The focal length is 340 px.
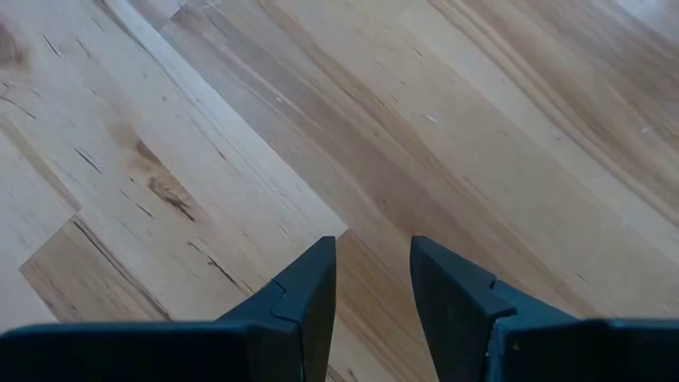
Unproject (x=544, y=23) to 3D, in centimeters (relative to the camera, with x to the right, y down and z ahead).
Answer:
(9.6, -8.1, 16.5)

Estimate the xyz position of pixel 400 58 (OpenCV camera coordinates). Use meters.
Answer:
(0.027, -0.065, 0.169)

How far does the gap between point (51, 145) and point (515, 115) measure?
0.234 metres

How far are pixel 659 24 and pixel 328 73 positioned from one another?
6.19 inches

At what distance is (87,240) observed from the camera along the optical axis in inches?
6.70

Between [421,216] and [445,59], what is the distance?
77mm

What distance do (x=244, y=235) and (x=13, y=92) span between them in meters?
0.150

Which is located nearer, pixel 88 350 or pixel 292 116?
pixel 88 350

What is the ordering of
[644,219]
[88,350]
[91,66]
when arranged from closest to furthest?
[88,350], [644,219], [91,66]

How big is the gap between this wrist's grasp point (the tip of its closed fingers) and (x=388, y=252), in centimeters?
5.1

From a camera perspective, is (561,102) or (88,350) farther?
(561,102)

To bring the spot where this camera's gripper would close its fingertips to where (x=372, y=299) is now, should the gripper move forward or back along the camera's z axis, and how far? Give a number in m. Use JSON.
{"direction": "forward", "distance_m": 0.047}

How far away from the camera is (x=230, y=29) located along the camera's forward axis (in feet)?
0.583

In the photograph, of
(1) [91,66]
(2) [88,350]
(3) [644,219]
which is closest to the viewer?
(2) [88,350]

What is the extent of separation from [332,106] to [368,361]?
119 millimetres

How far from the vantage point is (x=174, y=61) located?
17.8cm

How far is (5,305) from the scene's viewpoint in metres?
0.169

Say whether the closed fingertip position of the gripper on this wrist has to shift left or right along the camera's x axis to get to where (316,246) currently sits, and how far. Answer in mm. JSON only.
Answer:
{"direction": "left", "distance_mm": 19}

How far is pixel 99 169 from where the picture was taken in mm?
174

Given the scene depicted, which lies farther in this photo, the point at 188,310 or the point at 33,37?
the point at 33,37

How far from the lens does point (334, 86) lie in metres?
0.170

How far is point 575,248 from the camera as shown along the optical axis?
152 millimetres

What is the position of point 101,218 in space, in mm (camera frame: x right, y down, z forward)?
(-122, 13, 171)

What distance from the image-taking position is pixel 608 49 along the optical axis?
0.161 metres

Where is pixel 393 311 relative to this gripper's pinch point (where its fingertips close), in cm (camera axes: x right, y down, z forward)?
(1.1, 3.5, 4.6)

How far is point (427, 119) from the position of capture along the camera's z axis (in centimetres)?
16.4

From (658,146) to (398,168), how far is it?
0.384ft
